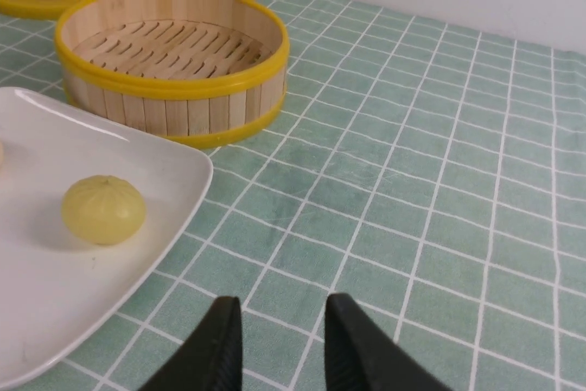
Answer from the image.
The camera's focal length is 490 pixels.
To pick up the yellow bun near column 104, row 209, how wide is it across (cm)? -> 5.6 cm
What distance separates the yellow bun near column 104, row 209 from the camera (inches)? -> 12.9 in
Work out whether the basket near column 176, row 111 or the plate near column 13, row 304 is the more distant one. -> the basket
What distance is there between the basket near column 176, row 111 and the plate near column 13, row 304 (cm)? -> 19.6 cm
